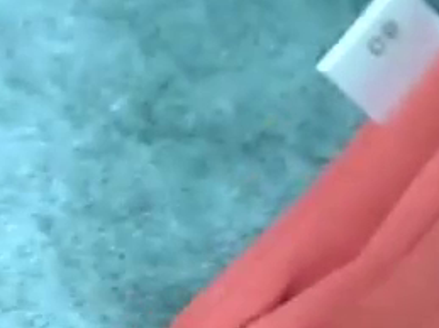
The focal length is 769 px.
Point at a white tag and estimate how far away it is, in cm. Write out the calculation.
Pixel: (385, 44)
Edges: (355, 20), (420, 76)
Apparent size = √((420 − 355)² + (76 − 20)²) = 86 px
True size ≈ 1.3 cm
Distance = focal length × true size ÷ apparent size = 769 × 1.3 ÷ 86 = 11.6 cm
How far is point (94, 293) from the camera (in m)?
0.125
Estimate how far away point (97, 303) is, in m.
0.126
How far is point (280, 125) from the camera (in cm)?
11.3
